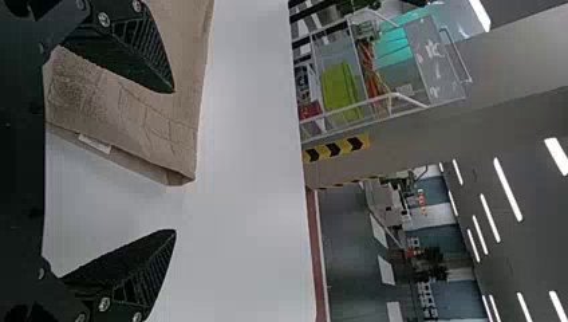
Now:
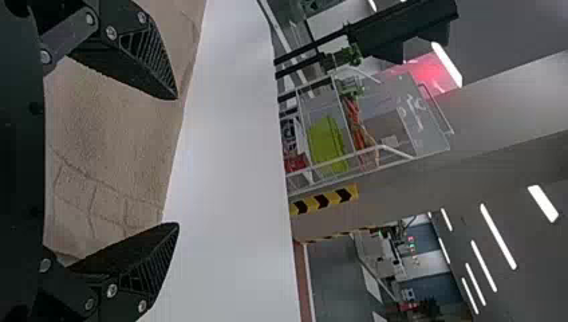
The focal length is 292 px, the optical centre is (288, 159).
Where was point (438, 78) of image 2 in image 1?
[464, 21]
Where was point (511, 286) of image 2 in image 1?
[515, 238]
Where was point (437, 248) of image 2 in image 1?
[446, 201]
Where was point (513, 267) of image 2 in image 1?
[519, 220]
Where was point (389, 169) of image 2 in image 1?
[401, 118]
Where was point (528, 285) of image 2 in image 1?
[531, 235]
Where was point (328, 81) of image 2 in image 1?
[344, 25]
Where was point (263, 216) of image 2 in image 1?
[277, 148]
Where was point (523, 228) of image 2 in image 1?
[534, 182]
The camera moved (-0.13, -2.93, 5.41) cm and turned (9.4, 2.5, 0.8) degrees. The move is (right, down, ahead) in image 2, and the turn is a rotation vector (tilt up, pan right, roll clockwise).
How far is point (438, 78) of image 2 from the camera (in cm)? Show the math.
Same point in image 1: (464, 21)
Lens distortion: small
With the camera's turn undone = (464, 21) rotated by (-9.4, -2.5, -0.8) degrees = (436, 76)
Parallax in x = 436 - 438 = -2 px, too small to triangulate
Depth by eye ≈ 275.0 cm
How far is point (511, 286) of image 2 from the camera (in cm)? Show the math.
Same point in image 1: (515, 238)
Lens distortion: small
With the camera's turn undone = (515, 238) rotated by (-9.4, -2.5, -0.8) degrees = (509, 285)
Parallax in x = 509 - 511 = -2 px, too small to triangulate
Depth by eye ≈ 558.5 cm
